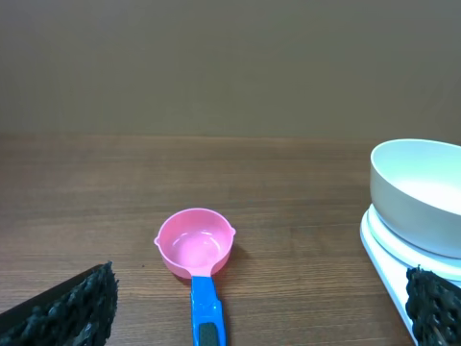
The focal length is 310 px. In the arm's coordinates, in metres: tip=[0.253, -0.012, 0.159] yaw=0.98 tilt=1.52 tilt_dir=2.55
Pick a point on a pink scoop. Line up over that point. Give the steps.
Pink scoop: pixel (194, 239)
Spot straight below the gripper: below the image
Error right in the image ≈ -0.074 m
Error up in the image ≈ 0.196 m
Image right, in the arm's axes = (cos(yaw), sin(yaw)) = (cos(0.98), sin(0.98)) = (0.557, 0.830)
Image up, in the arm's axes = (-sin(yaw), cos(yaw)) = (-0.830, 0.557)
Move = error right · image right + error up · image up = -0.074 · (0.557, 0.830) + 0.196 · (-0.830, 0.557) = (-0.204, 0.048) m
Target = tip + move = (0.253, -0.012) + (-0.204, 0.048) = (0.049, 0.036) m
Distance to move = √((-0.204)² + 0.048²) = 0.210 m
Lined up already (within 0.02 m)? 0.210 ≥ 0.02, so no
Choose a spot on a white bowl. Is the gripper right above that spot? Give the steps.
White bowl: pixel (458, 202)
Spot straight below the gripper: below the image
Error right in the image ≈ 0.235 m
Error up in the image ≈ 0.244 m
Image right, in the arm's axes = (cos(yaw), sin(yaw)) = (cos(0.98), sin(0.98)) = (0.557, 0.830)
Image up, in the arm's axes = (-sin(yaw), cos(yaw)) = (-0.830, 0.557)
Move = error right · image right + error up · image up = 0.235 · (0.557, 0.830) + 0.244 · (-0.830, 0.557) = (-0.072, 0.331) m
Target = tip + move = (0.253, -0.012) + (-0.072, 0.331) = (0.181, 0.319) m
Distance to move = √((-0.072)² + 0.331²) = 0.339 m
Lined up (within 0.02 m)? 0.339 ≥ 0.02, so no
